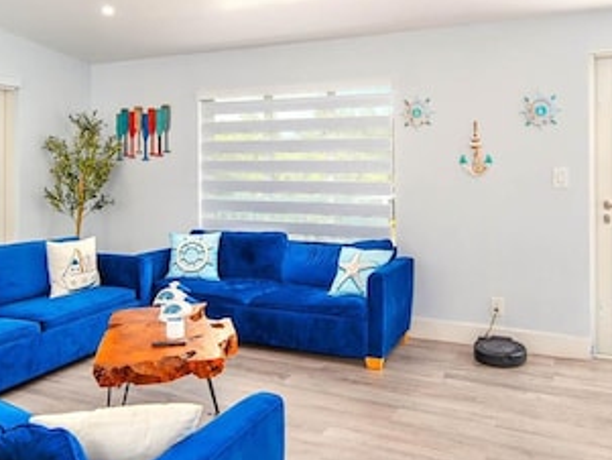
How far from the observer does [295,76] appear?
15.7 ft

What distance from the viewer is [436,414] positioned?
3.20 m

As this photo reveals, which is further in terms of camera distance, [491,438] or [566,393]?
[566,393]

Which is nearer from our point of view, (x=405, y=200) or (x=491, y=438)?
(x=491, y=438)

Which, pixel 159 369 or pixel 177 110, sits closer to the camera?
pixel 159 369

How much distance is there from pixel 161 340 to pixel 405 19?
2796 mm

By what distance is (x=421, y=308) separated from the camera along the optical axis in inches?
178

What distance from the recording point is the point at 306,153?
4.82 meters

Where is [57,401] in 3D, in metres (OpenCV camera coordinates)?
(-1.41, 0.95, 3.37)

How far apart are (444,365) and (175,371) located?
200 cm

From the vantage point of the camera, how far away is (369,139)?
456cm

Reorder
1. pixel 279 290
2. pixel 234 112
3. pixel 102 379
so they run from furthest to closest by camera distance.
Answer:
1. pixel 234 112
2. pixel 279 290
3. pixel 102 379

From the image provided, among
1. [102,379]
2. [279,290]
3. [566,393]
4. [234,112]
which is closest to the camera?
[102,379]

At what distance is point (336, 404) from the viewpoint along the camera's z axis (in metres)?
3.33

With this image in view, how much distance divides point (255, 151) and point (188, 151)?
71 centimetres

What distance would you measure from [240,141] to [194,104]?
23.9 inches

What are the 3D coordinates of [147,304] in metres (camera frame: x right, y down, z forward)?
(-1.24, 0.55, 4.54)

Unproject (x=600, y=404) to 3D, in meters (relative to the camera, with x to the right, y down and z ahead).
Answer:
(1.66, 0.95, 3.33)

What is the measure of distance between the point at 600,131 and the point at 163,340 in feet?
10.5

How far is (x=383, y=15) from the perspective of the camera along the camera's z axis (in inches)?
157

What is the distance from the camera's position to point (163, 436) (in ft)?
4.87

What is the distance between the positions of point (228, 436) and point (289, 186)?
3.53 meters

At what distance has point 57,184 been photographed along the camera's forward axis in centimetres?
538
